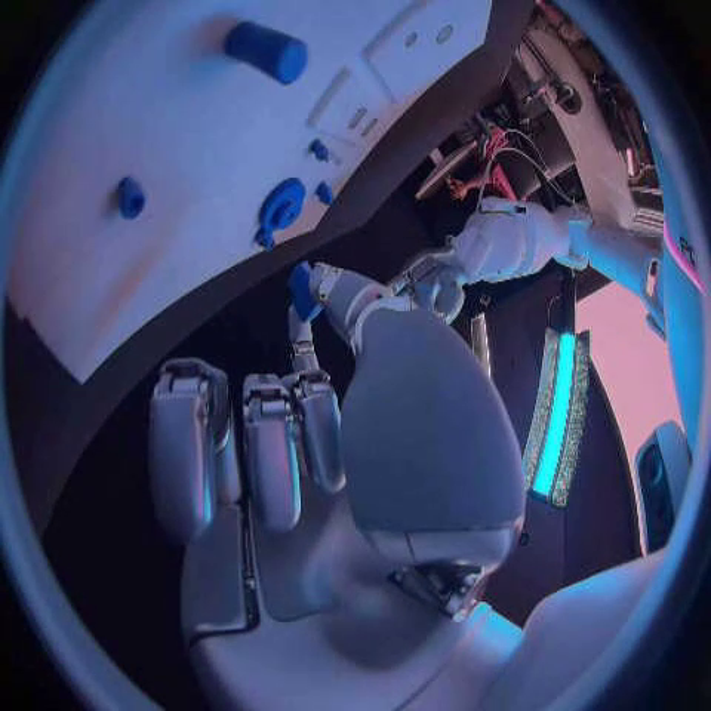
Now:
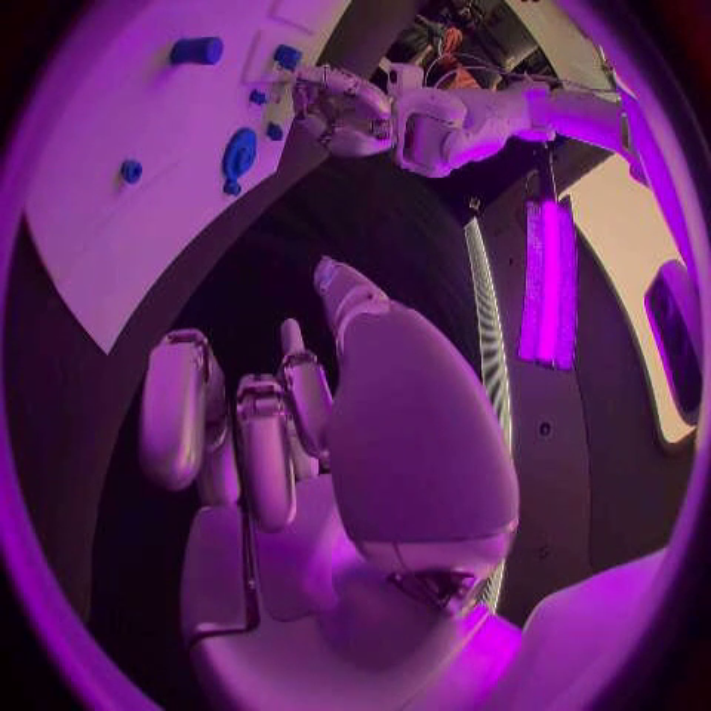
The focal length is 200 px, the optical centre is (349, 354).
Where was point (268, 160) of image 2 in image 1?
[310, 221]
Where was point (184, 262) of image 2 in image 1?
[193, 301]
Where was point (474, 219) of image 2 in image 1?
[482, 315]
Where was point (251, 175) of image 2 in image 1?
[287, 231]
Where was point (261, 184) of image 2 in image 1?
[293, 240]
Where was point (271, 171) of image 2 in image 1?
[307, 230]
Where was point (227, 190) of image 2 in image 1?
[259, 240]
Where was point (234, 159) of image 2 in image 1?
[276, 210]
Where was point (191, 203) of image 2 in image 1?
[215, 244]
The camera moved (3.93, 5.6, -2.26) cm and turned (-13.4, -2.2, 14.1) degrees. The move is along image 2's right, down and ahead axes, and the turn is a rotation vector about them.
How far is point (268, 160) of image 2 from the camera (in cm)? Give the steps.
Match in image 1: (310, 221)
Lens distortion: too large to triangulate
Estimated depth ≈ 28.4 cm
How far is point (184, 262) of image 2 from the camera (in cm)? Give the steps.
Match in image 1: (193, 301)
Lens distortion: too large to triangulate
Estimated depth ≈ 22.4 cm
